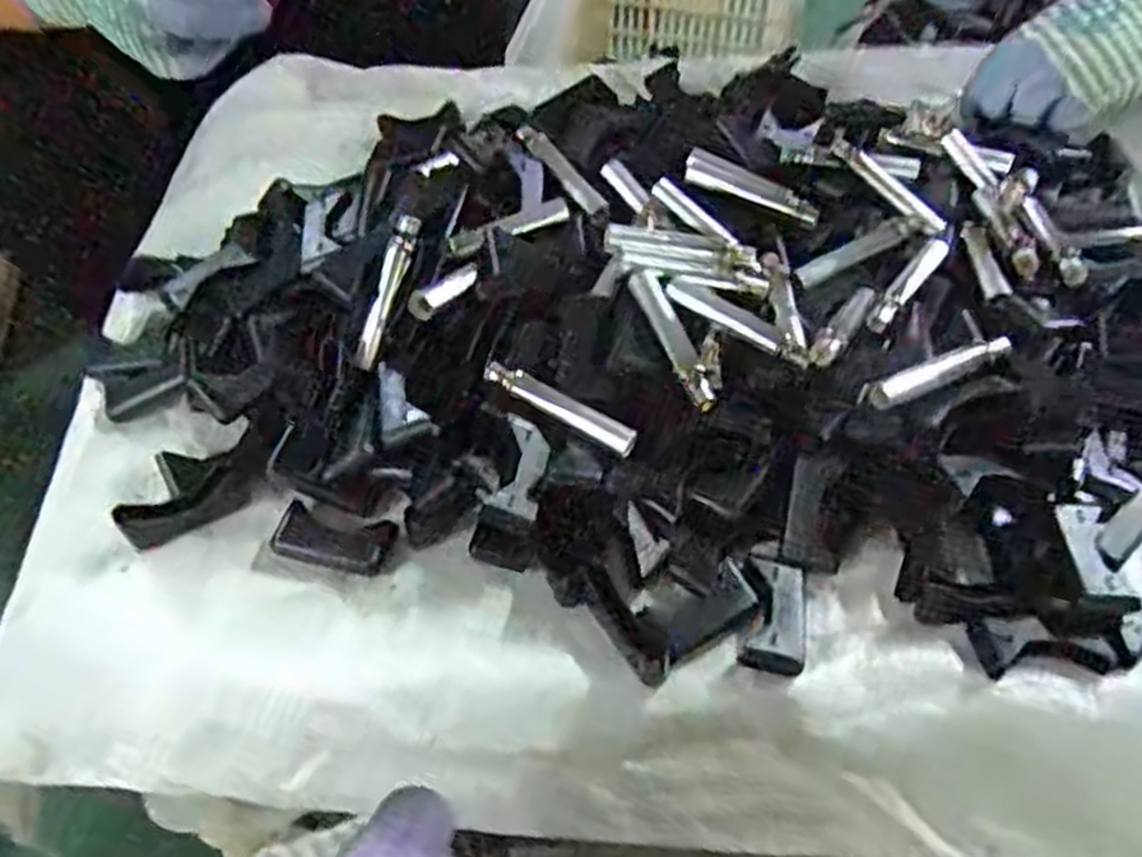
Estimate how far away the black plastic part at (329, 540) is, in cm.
45.2
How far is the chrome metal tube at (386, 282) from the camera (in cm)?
47.5
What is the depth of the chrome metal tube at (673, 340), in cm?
45.4
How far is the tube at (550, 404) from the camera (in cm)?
44.3
